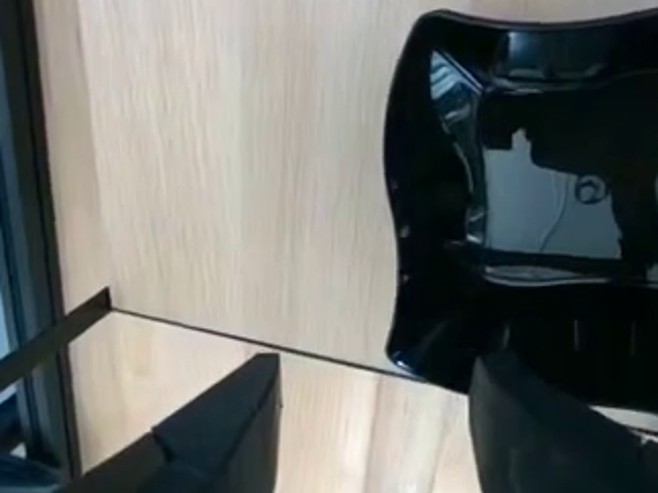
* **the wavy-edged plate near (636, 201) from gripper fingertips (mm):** 113
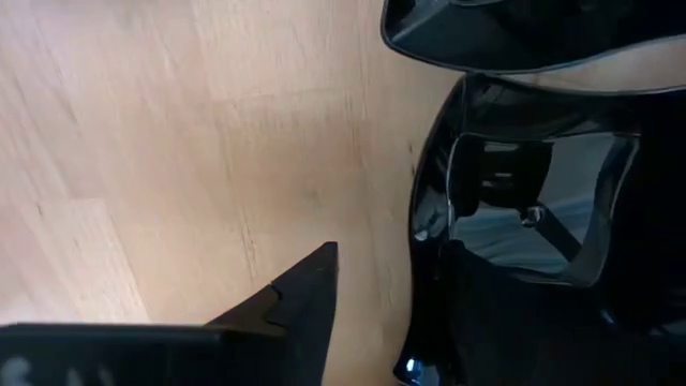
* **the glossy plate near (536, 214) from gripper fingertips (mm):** 52
